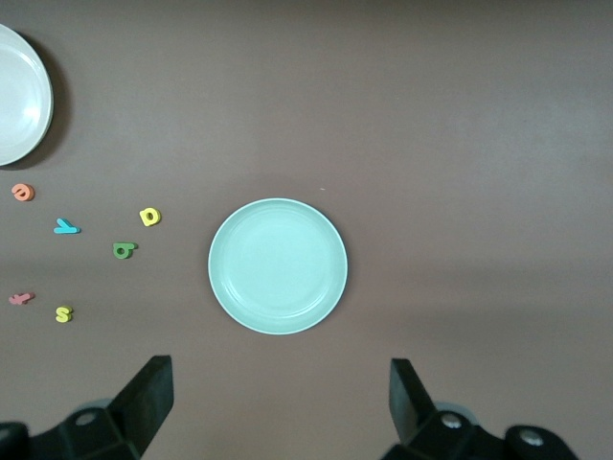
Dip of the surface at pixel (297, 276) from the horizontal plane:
0 degrees
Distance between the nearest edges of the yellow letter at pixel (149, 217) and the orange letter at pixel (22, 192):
166 mm
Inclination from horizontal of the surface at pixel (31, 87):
10 degrees
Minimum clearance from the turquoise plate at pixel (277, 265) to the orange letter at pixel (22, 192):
284 mm
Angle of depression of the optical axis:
83 degrees
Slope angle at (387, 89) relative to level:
0 degrees
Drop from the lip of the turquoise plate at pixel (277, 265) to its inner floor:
18 mm
